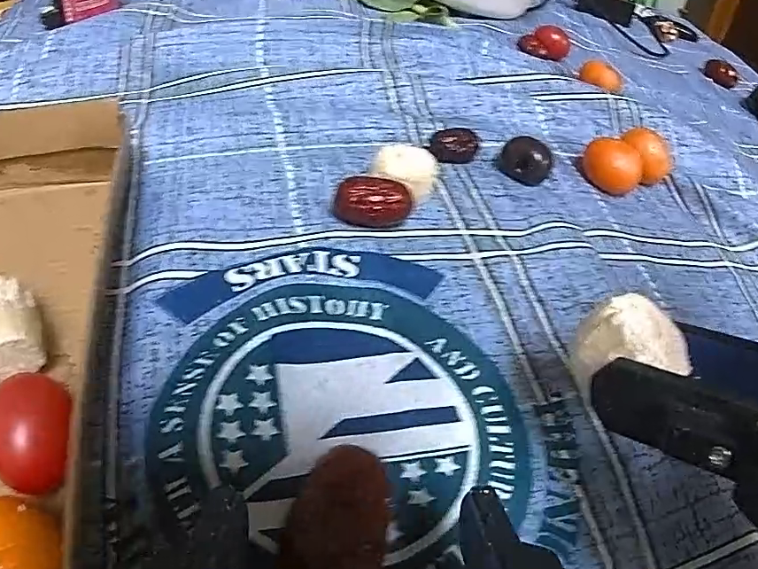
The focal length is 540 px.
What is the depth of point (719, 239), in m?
0.256
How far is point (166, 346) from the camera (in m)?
0.174
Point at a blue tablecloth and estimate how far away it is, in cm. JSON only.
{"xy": [313, 115], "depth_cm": 26.3}
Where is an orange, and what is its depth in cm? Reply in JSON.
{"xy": [3, 567], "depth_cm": 9.1}
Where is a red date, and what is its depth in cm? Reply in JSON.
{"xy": [337, 527], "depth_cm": 12.9}
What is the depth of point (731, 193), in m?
0.290
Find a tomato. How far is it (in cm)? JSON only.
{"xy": [27, 421], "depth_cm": 11.7}
